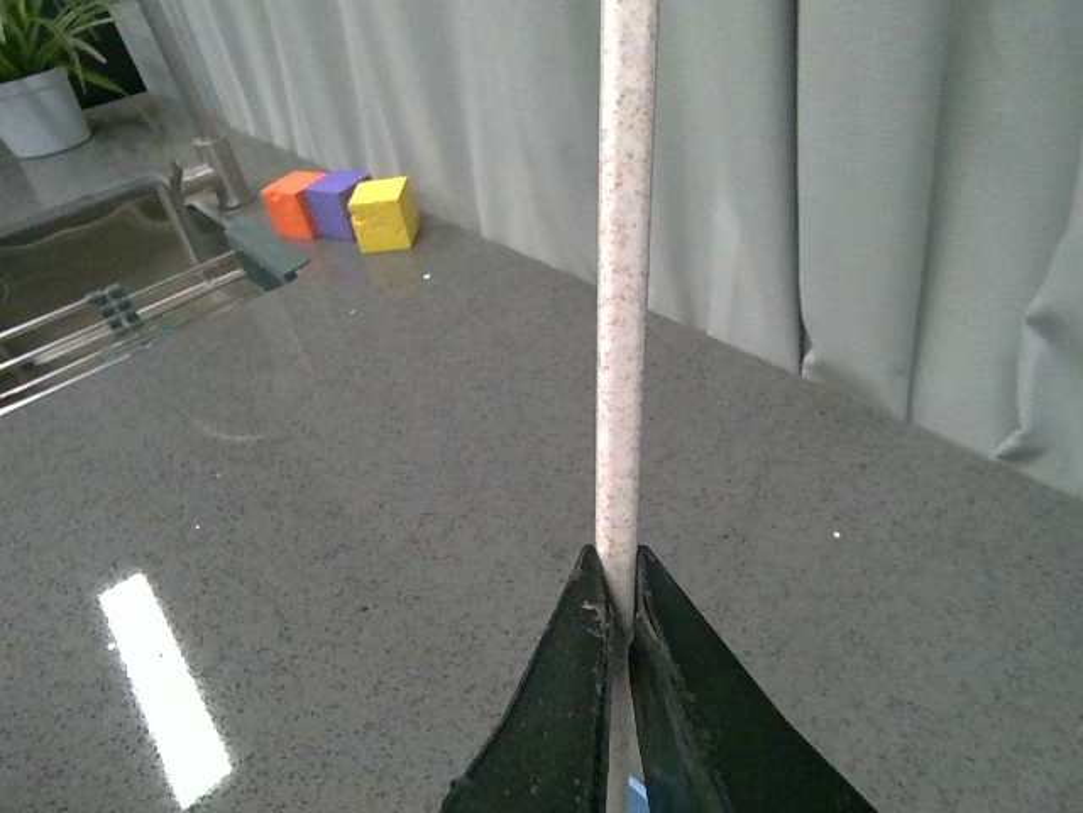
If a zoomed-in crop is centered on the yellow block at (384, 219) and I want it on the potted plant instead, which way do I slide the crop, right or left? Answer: left
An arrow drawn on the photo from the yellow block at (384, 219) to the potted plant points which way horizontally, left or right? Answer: left
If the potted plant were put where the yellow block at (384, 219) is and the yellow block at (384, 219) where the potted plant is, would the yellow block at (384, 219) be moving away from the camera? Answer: yes
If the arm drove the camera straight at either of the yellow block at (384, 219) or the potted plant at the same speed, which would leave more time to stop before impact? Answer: the potted plant
